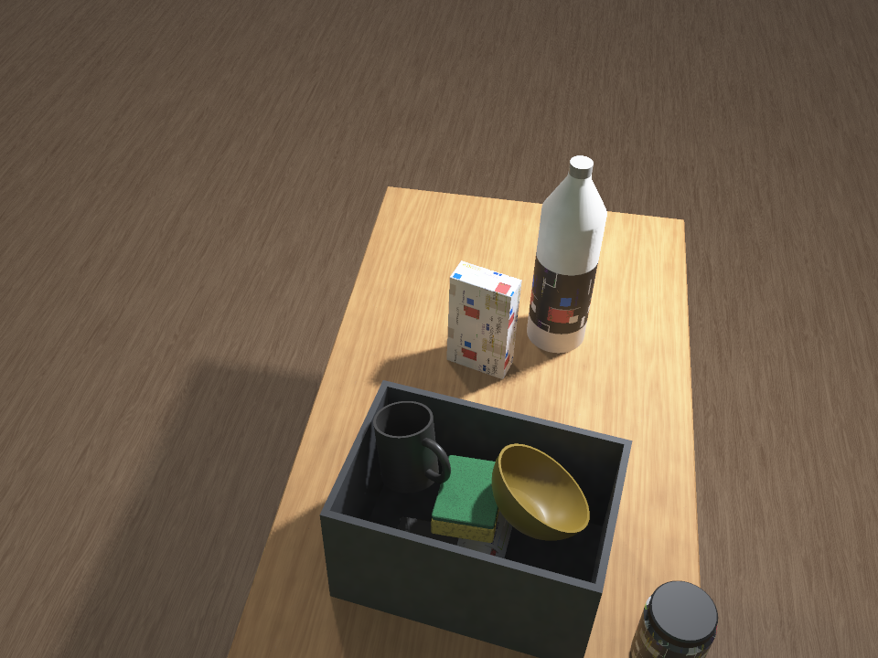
Question: Tell me: the bowl at 538,494 or the box at 482,319, which is nearer the camera? Answer in a sentence.
Answer: Measured from the camera, the closer of the bowl at 538,494 and the box at 482,319 is the bowl.

Question: If I drew a straight line from the box at 482,319 to the mug at 410,452, how long would it be (metres)? Answer in a sentence.
Answer: The mug at 410,452 lies at a distance from the box at 482,319 of about 0.31 m.

Question: Estimate depth: point 502,631. Answer in metres. Answer in a sentence.
Answer: Point 502,631 appears at a camera distance of 1.02 m.

Question: Tell me the distance from the viewpoint to point 739,131. Answer in metres. Answer in a sentence.
Answer: The depth of point 739,131 is 3.22 m.

Question: Which sits closer to the camera, the mug at 410,452 or point 12,2, in this frame? Answer in a sentence.
Answer: Measured from the camera, the closer of the mug at 410,452 and point 12,2 is the mug at 410,452.

Question: From where this photo was taken, how far away is the bottle at 566,260 (metres)? Answer in a sentence.
Answer: The camera sees the bottle at 566,260 at a depth of 1.25 m.

Question: Not the pixel distance, the real one: how far is the bowl at 538,494 from the bottle at 566,260 (metres)? Answer in a sentence.
Answer: The direct distance between the bowl at 538,494 and the bottle at 566,260 works out to 0.35 m.

Question: Which of point 500,524 and point 84,111 is at the front, depth-wise? Answer in a sentence.
Answer: Measured from the camera, the closer of point 500,524 and point 84,111 is point 500,524.

